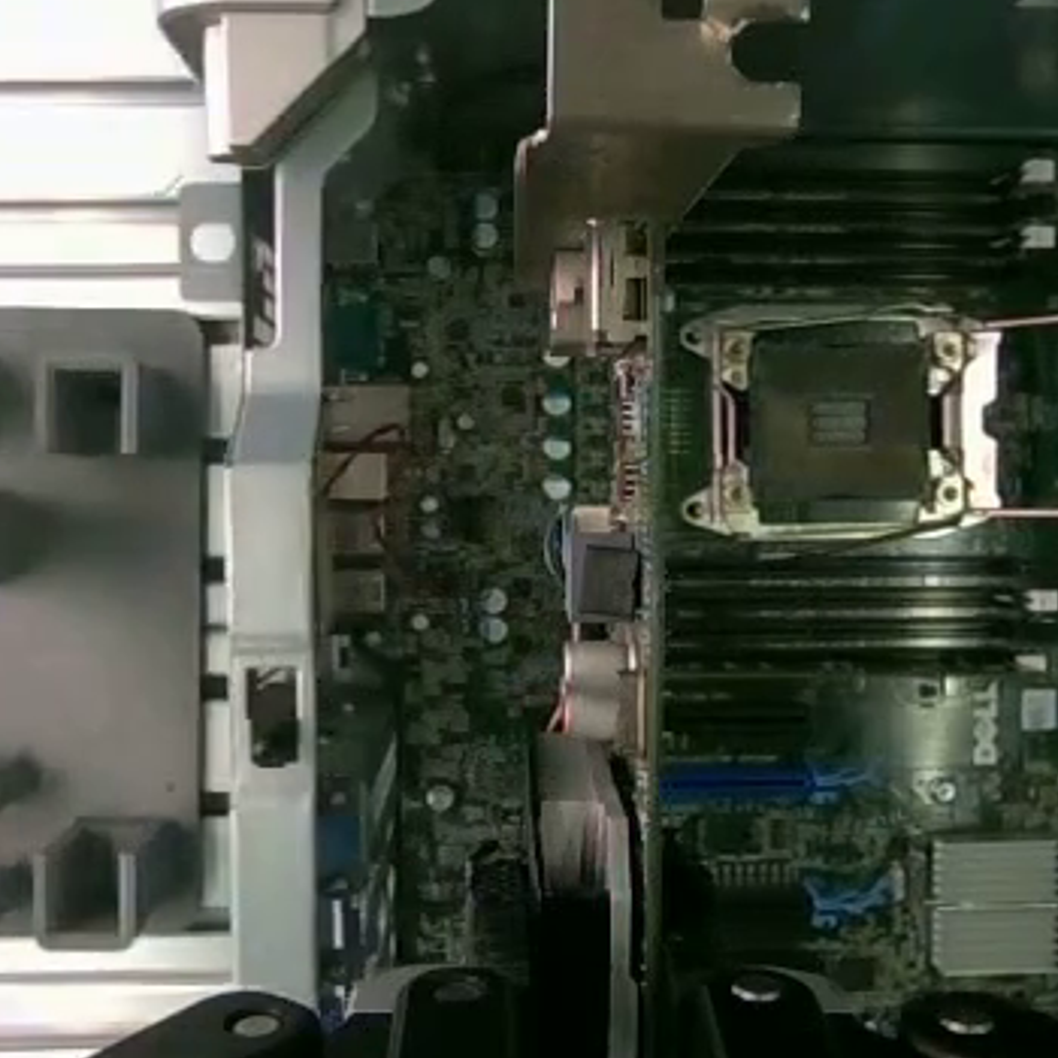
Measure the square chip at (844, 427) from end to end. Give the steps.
Actual size ≈ 5.8 cm
Endpoints: (751, 427), (929, 427)
Apparent size = 929 - 751 = 178 px
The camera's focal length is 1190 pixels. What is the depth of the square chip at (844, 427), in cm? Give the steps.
Depth = focal length * actual size / apparent size = 1190 * 5.8 / 178 = 38.8 cm
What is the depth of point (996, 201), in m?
0.382
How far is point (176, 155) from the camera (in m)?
0.396
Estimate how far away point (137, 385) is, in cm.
35.6
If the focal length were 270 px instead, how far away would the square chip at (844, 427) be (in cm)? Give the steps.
Depth = focal length * actual size / apparent size = 270 * 5.8 / 178 = 8.8 cm
